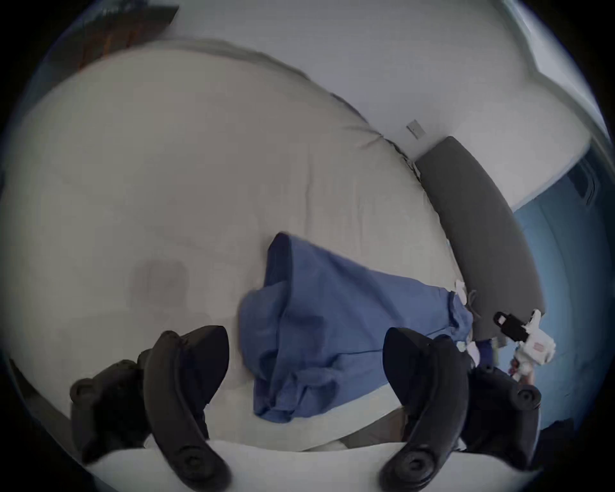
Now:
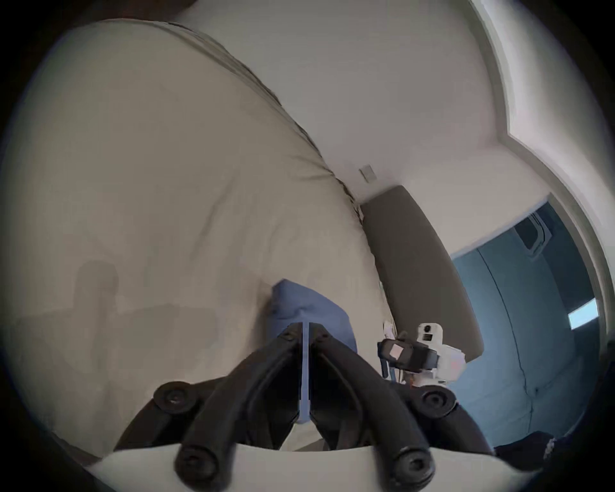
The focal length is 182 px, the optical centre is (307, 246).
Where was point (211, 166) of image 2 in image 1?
[286, 157]
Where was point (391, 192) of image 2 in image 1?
[443, 145]
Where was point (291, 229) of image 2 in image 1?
[369, 202]
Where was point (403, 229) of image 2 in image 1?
[462, 183]
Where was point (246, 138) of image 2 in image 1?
[300, 121]
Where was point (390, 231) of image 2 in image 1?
[449, 186]
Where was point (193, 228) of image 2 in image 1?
[296, 222]
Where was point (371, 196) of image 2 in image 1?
[423, 151]
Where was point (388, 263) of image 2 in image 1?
[452, 220]
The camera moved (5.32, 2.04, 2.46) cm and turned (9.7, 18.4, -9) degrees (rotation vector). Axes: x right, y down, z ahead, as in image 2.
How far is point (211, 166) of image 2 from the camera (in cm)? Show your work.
Match in image 1: (286, 157)
Lens distortion: too large to triangulate
Estimated depth ≈ 25.7 cm
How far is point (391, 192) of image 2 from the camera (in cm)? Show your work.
Match in image 1: (443, 145)
Lens distortion: too large to triangulate
Estimated depth ≈ 151.5 cm
